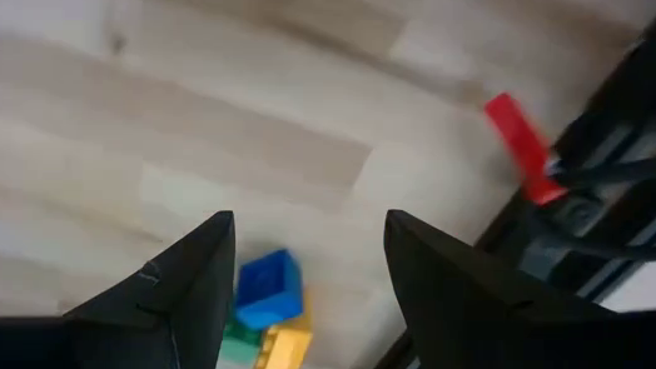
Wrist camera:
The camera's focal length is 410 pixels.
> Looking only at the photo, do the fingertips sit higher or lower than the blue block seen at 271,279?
higher
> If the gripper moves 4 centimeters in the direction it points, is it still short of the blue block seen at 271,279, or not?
yes
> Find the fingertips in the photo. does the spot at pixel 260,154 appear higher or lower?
higher
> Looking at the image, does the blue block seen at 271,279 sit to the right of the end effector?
no
